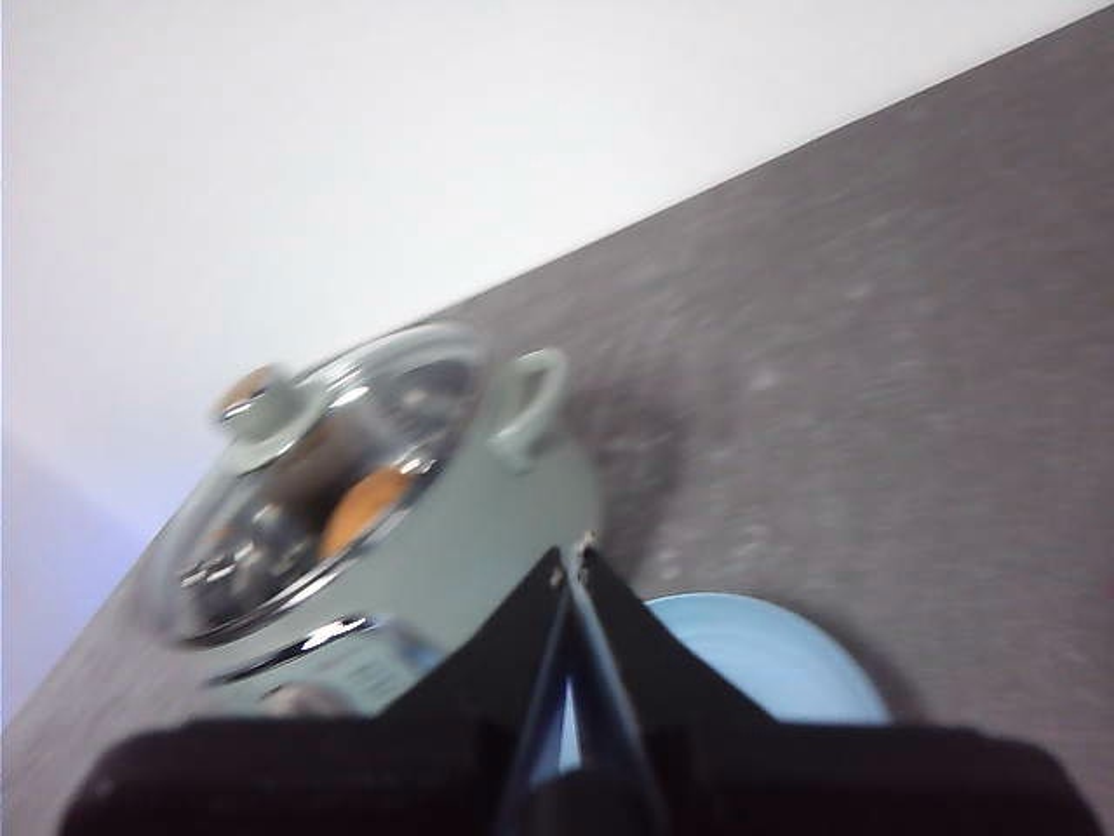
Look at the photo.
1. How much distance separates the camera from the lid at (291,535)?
50.6 cm.
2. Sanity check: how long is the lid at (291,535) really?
22.0 cm.
